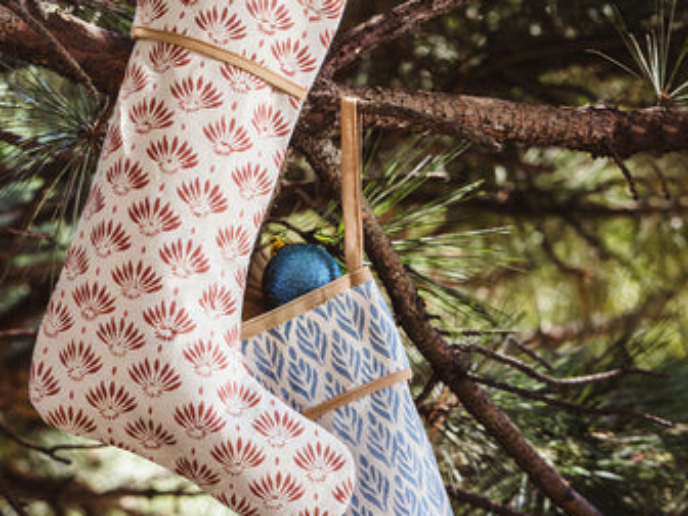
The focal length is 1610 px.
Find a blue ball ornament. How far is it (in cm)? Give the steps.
Pixel: (297, 273)
Edges: (263, 289), (332, 256)
Span in the image = sqrt((332 - 263)**2 + (289 - 256)**2) = 76 px
True span ~ 6.2 cm
Distance from the camera = focal length * true span / span in the image = 1610 * 6.2 / 76 = 131.3 cm
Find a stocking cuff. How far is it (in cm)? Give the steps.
Pixel: (328, 347)
Edges: (248, 367), (396, 328)
Span in the image = sqrt((396 - 248)**2 + (367 - 328)**2) = 153 px
True span ~ 12.3 cm
Distance from the camera = focal length * true span / span in the image = 1610 * 12.3 / 153 = 129.4 cm
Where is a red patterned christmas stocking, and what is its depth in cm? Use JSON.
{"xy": [197, 234], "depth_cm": 123.3}
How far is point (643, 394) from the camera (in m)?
1.917
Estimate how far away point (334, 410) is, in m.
1.316
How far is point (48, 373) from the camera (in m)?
1.264
